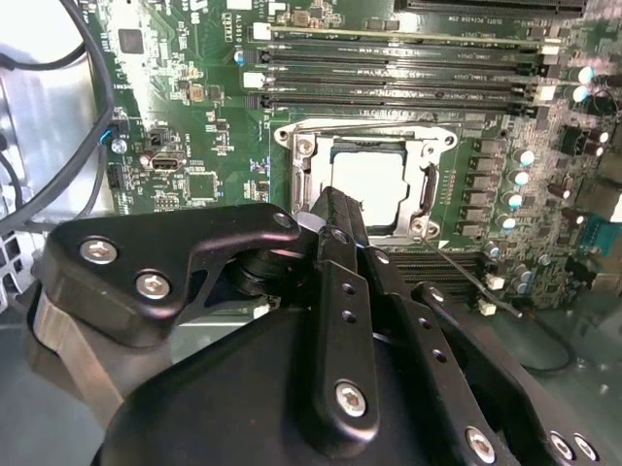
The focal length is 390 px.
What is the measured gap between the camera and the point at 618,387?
0.208 metres

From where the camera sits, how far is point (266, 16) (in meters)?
0.187

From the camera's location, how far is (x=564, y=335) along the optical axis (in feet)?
0.821

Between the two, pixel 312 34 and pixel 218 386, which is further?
pixel 312 34

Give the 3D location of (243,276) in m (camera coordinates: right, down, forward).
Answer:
(-0.018, 0.013, 0.107)

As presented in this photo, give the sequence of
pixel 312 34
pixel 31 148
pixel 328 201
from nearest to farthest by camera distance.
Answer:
1. pixel 328 201
2. pixel 312 34
3. pixel 31 148

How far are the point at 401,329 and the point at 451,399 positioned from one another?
0.072 ft

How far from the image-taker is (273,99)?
201 mm

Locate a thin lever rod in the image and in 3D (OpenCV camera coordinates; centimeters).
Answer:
(479, 283), at (11.0, 3.4, 24.7)

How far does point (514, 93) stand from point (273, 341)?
19.9cm

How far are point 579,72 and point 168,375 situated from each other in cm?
24.3

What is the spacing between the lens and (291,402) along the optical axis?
66mm

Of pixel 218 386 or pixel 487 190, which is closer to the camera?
pixel 218 386

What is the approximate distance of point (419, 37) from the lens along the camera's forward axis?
19.4 cm

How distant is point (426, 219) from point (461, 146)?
0.155 feet

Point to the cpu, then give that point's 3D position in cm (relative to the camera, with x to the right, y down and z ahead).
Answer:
(375,180), at (3.7, -2.9, 21.8)

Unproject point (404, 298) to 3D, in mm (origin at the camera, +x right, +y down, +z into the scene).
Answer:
(25, 18, 102)

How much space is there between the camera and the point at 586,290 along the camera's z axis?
9.98 inches

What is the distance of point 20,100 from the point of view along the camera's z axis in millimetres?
207
